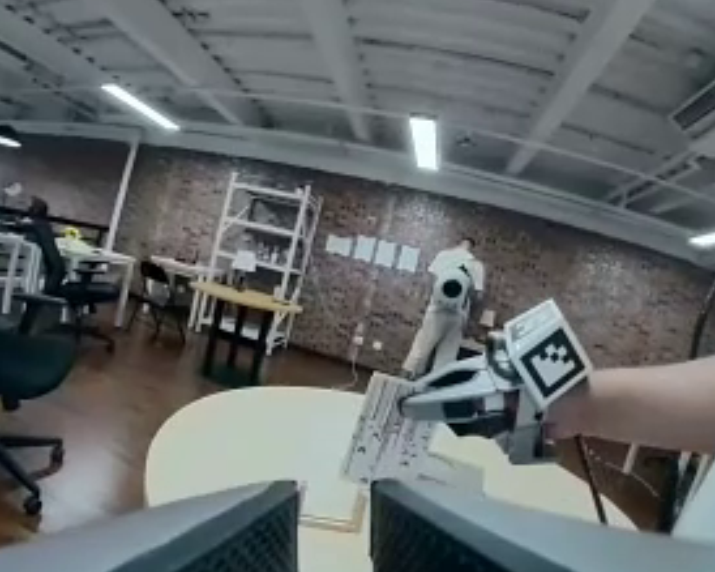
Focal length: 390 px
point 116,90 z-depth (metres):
3.11
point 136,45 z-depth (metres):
3.34
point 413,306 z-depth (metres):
4.57
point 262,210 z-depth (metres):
4.59
